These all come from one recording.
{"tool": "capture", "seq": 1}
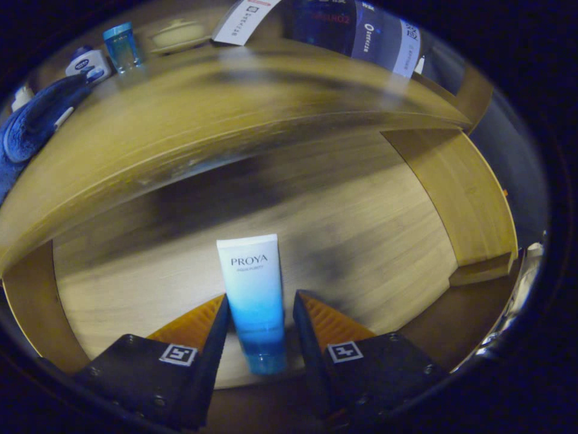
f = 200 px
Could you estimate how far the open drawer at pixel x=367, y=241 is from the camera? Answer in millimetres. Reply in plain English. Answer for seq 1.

Roughly 170 millimetres from the viewpoint.

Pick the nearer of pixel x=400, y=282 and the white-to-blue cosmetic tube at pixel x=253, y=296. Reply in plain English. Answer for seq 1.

The white-to-blue cosmetic tube at pixel x=253, y=296 is closest.

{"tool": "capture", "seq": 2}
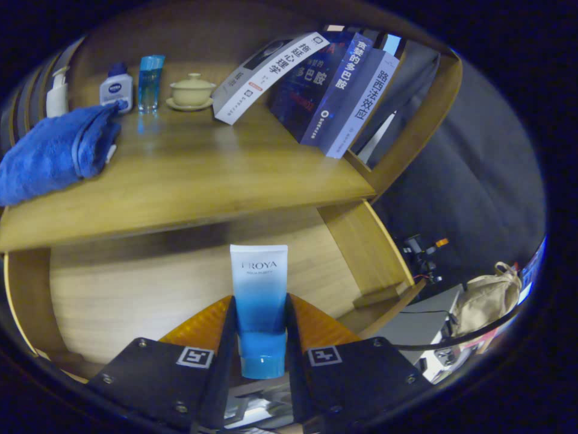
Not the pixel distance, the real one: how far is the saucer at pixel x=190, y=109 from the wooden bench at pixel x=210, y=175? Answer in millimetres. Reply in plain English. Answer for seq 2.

Roughly 193 millimetres in a straight line.

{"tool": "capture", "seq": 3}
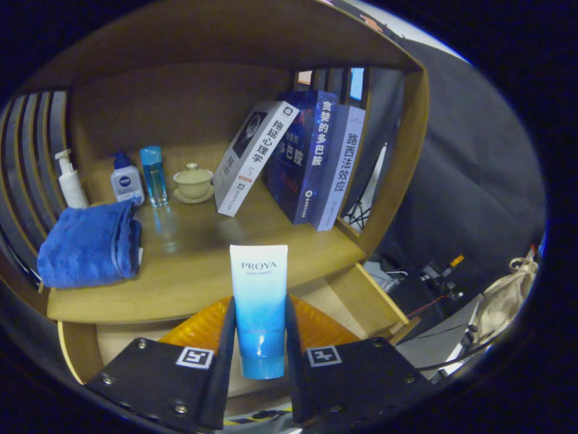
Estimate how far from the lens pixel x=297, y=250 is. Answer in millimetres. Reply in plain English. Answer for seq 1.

Pixel x=297, y=250 sits about 159 millimetres away.

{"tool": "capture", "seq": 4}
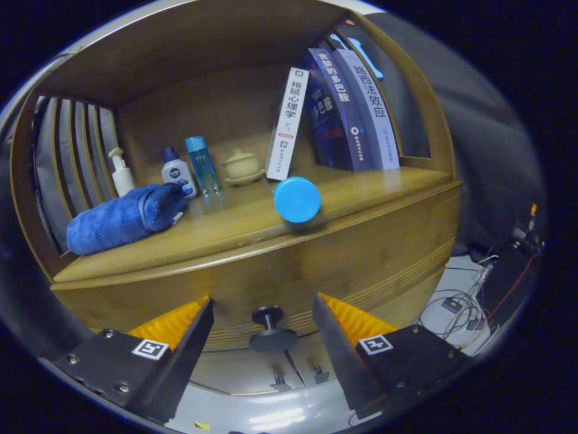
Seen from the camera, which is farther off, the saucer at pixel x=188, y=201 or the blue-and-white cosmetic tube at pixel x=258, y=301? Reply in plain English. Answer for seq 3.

The farther one is the saucer.

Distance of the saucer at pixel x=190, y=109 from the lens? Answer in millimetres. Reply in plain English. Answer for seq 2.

About 252 millimetres.

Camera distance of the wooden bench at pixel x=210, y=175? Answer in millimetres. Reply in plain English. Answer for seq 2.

I'd estimate 181 millimetres.

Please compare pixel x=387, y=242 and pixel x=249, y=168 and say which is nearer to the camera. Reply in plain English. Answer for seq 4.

pixel x=387, y=242

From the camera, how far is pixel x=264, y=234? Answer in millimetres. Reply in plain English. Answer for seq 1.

Pixel x=264, y=234 sits about 159 millimetres away.

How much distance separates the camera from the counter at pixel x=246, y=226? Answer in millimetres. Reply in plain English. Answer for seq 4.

Roughly 153 millimetres from the viewpoint.

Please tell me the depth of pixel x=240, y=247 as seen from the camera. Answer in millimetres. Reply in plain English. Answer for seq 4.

135 millimetres or so.

